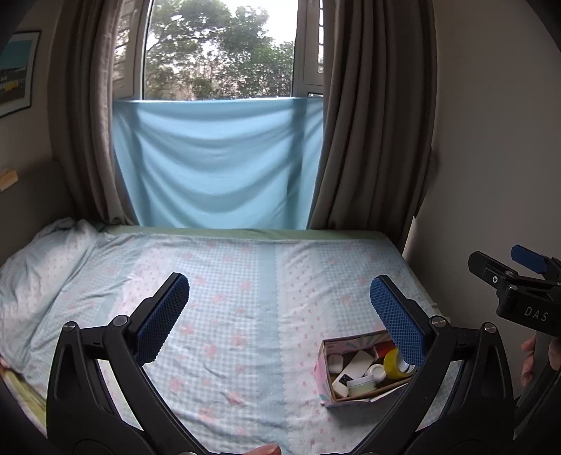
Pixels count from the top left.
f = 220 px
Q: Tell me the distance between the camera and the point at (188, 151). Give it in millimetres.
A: 1044
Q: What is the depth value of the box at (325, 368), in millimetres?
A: 395
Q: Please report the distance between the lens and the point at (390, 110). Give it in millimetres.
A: 804
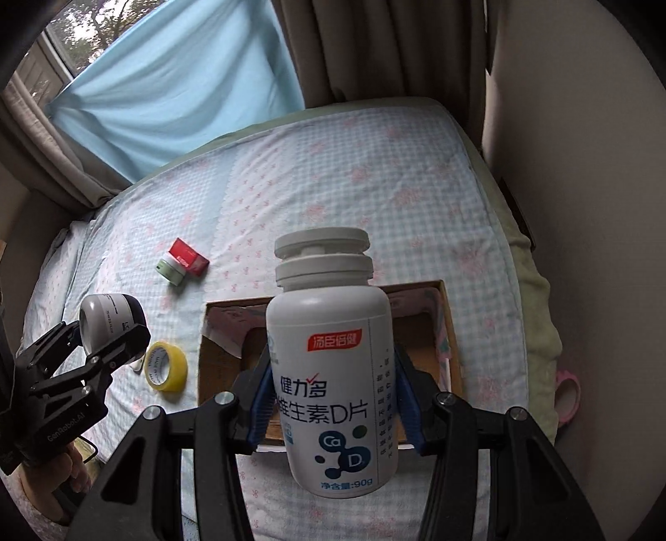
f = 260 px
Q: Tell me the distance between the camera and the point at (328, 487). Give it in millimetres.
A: 75
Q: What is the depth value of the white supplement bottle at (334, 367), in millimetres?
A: 78
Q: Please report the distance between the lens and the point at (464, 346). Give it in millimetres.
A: 316
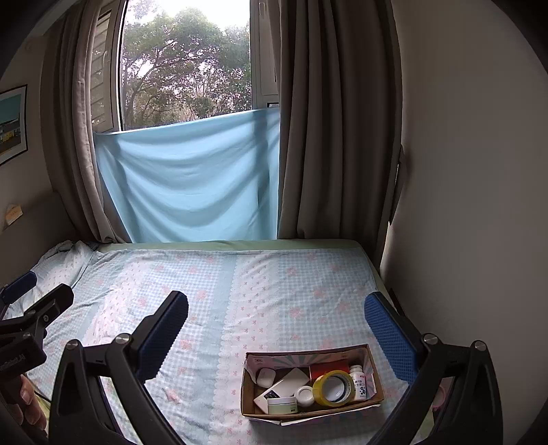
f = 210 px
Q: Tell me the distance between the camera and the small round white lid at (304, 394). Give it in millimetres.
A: 395
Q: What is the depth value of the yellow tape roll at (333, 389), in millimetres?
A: 390
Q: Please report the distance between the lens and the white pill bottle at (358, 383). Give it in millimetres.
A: 395
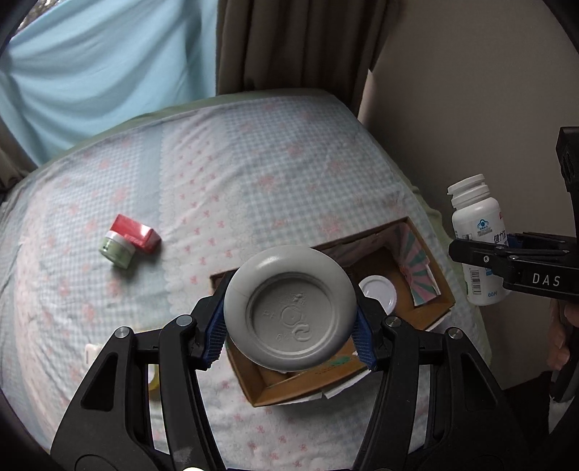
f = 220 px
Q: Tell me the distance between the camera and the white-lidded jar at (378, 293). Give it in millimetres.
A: 305
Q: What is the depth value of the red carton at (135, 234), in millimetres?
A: 334
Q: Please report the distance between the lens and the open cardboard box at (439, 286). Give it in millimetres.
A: 278
